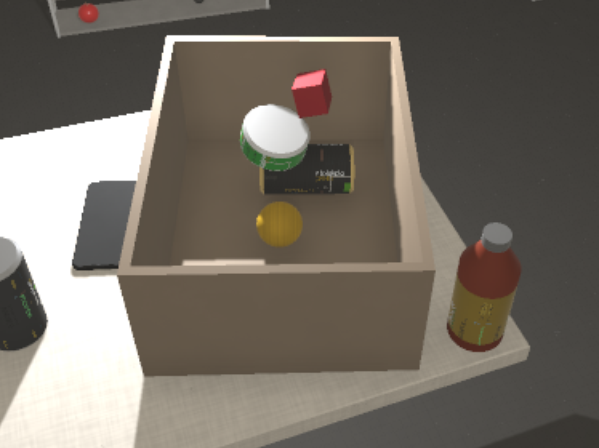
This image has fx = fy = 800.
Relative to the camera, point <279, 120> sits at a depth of 101.0 centimetres.
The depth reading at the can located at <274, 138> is 99.3 centimetres.
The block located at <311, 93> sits 99.5 centimetres from the camera.
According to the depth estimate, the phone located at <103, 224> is 103.5 centimetres from the camera.
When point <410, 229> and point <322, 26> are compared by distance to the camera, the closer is point <410, 229>.
